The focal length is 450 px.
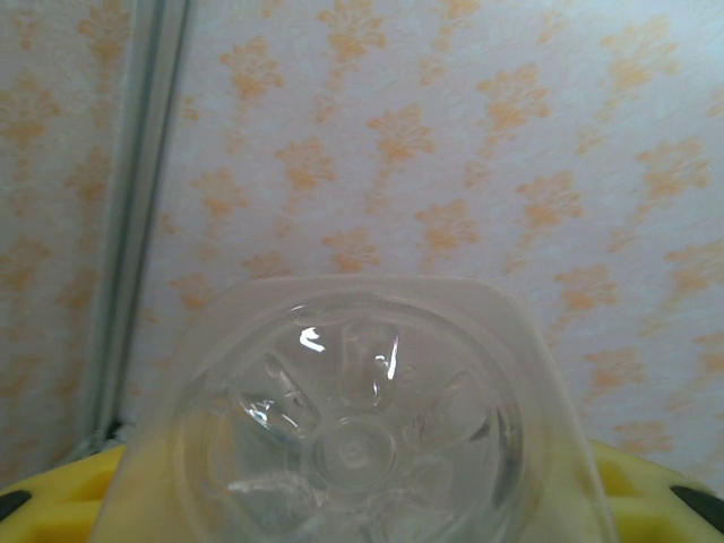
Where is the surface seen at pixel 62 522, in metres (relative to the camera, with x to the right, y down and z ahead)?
(-0.038, 0.033, 0.058)

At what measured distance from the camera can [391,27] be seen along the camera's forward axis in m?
0.357

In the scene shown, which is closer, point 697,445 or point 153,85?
point 153,85

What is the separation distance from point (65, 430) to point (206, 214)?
0.323 metres

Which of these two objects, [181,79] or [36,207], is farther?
[181,79]

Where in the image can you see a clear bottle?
(356, 419)

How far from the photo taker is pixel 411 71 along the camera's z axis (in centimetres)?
36.8

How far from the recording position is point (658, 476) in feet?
0.210

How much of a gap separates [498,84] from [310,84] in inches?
6.22

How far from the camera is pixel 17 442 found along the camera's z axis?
44.8cm

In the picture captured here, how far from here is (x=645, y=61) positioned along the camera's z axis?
0.334 metres

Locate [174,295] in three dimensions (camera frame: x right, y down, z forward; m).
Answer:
(-0.207, 0.026, 0.505)

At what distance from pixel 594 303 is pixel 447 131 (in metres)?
0.213

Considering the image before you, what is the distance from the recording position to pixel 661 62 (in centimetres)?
33.2

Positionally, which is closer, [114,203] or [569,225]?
[569,225]

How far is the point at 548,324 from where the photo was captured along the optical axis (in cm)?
43.4

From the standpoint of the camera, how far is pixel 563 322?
430 millimetres

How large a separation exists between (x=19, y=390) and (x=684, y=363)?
63.5 centimetres
